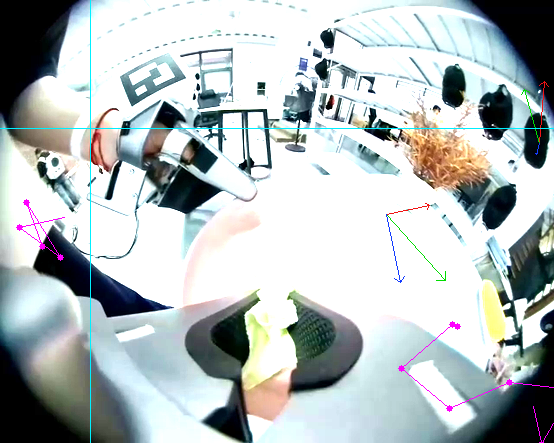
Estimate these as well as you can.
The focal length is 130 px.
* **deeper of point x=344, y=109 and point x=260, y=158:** point x=344, y=109
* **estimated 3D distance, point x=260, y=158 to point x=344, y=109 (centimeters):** 439.5
